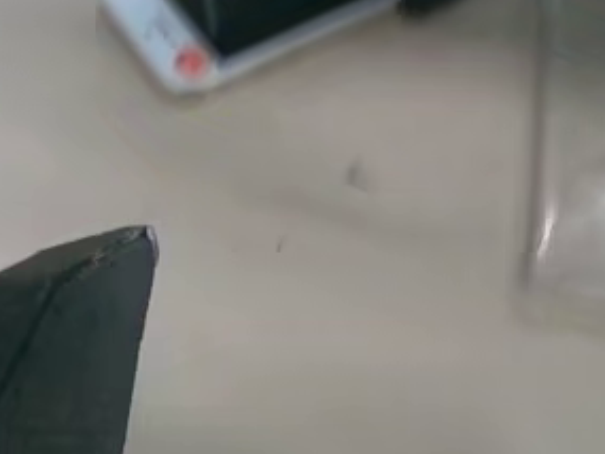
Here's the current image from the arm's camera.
How far from the camera would you say the spot at (308, 26) is? No need to be exact.
Answer: 25 cm
Compute the depth of the spot at (317, 41) in camera coordinates. No need to be exact.
Answer: 25 cm
Given 10 cm, is the spot at (306, 255) nearer the camera than that? (yes/no)
Answer: no
How far away from the viewer does the spot at (141, 253) sit? No need to be exact.
Answer: 10 cm
What's the range from the camera to the spot at (529, 340)? No need to be exact.
Answer: 19 cm
what depth is the spot at (465, 15) at
No need to be exact.
Answer: 26 cm
